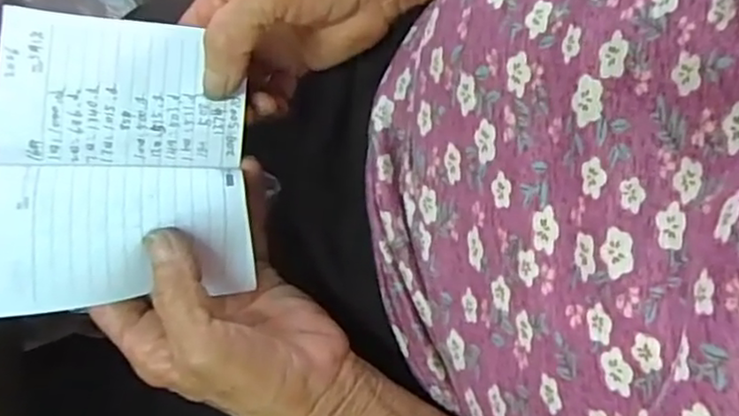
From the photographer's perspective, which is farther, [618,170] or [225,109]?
[225,109]

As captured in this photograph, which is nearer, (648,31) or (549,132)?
(648,31)

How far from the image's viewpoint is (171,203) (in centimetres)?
28.4

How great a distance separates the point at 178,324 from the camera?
0.258 meters

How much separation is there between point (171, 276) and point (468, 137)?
0.128 m

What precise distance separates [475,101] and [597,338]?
0.093m

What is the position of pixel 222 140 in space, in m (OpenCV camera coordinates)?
(-0.068, -0.031, 0.305)

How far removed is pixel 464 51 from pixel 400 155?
0.059 meters

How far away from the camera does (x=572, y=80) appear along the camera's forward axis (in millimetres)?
207

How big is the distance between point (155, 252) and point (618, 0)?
0.643 ft

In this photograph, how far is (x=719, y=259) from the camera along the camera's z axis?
157mm

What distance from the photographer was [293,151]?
0.372 metres

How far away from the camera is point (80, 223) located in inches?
10.77

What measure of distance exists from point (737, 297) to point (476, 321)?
0.353 feet

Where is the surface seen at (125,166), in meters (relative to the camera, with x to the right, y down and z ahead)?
(-0.108, -0.019, 0.295)

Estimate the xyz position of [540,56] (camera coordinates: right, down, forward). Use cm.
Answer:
(5.8, -5.1, 21.9)

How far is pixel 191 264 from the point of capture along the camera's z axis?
26.8 centimetres

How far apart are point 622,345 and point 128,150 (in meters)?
0.218

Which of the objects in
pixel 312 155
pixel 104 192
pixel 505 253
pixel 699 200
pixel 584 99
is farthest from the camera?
pixel 312 155

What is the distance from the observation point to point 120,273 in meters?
0.277

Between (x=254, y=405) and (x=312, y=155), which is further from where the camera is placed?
(x=312, y=155)

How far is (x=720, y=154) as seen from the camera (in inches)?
6.91

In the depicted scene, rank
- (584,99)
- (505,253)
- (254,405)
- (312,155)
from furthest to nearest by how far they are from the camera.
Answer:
(312,155), (254,405), (505,253), (584,99)
